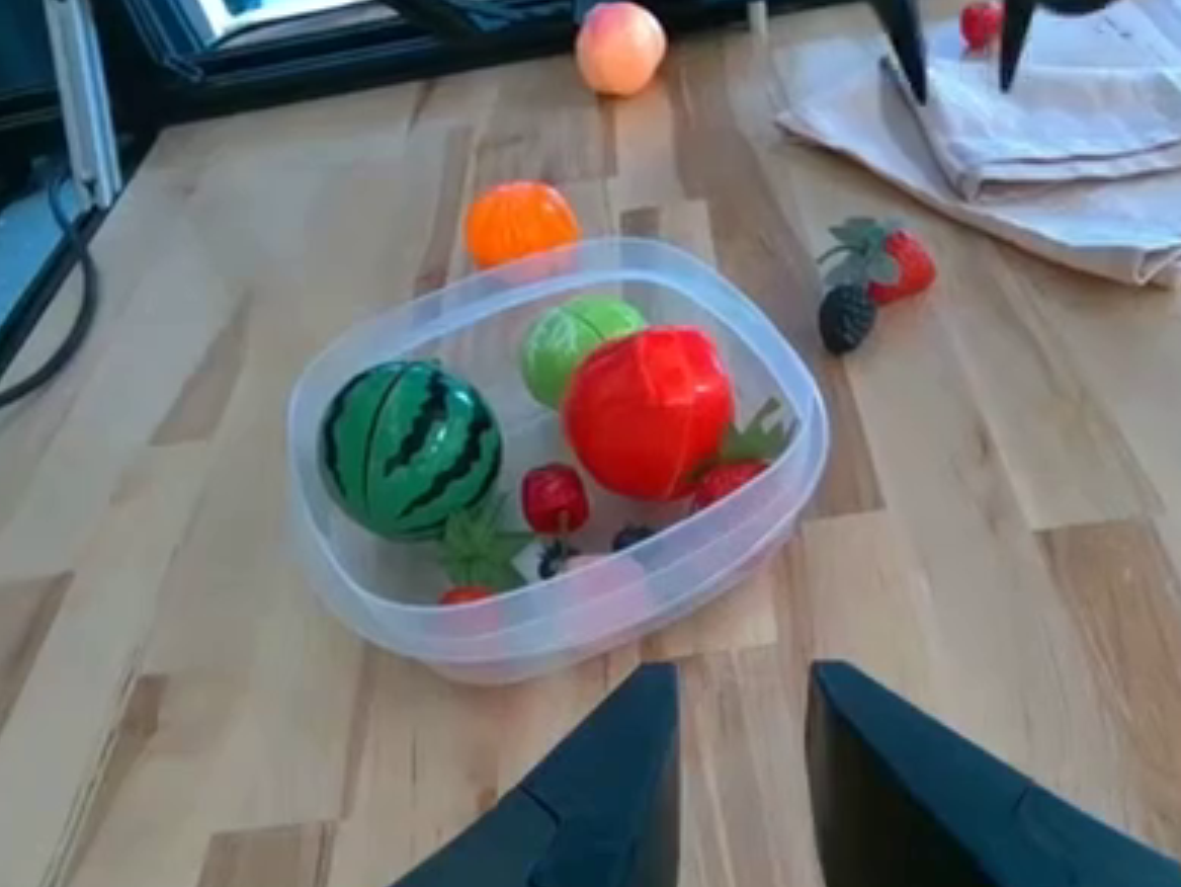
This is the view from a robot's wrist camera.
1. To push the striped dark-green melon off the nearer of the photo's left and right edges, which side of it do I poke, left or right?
Right.
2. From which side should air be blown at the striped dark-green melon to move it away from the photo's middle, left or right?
Right.
